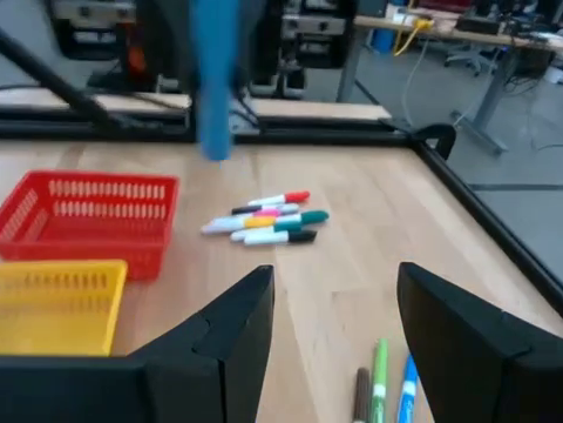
Suppose I mirror this picture across its horizontal axis. Would the yellow tray at [38, 307] then appear on the right or left?
Answer:
Left.
If the camera were rotated 180 degrees about its viewing axis, would the blue marker at [405, 401] appear to the left of the gripper?
Answer:
Yes.
Pulling the blue marker at [405, 401] to centre it in the picture: is the leading edge its right or left side?
Answer:
Left.
